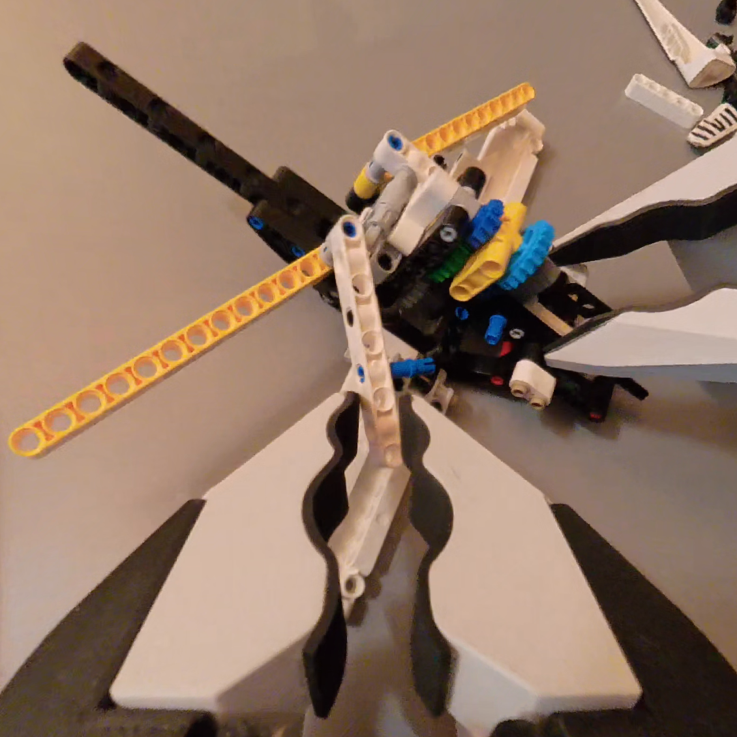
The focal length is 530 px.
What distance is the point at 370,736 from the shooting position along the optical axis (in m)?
0.141

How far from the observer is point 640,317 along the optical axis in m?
0.152

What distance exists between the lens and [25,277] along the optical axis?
0.202 metres

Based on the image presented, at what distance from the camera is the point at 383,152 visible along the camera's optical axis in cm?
16.9

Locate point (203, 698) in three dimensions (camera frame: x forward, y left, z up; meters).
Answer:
(0.058, 0.020, -0.040)

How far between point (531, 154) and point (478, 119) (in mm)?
64

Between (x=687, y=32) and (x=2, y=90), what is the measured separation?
339mm

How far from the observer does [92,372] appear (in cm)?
18.8

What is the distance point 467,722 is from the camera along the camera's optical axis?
67 millimetres

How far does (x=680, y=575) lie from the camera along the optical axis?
0.573 feet

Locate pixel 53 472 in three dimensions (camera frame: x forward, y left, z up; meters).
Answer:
(0.170, 0.101, -0.036)

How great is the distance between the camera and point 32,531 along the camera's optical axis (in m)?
0.160

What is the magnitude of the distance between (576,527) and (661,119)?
27.6cm

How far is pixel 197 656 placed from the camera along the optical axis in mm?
64

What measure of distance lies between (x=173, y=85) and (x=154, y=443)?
0.165m

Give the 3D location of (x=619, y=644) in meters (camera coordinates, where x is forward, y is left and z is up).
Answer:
(0.064, -0.034, -0.037)
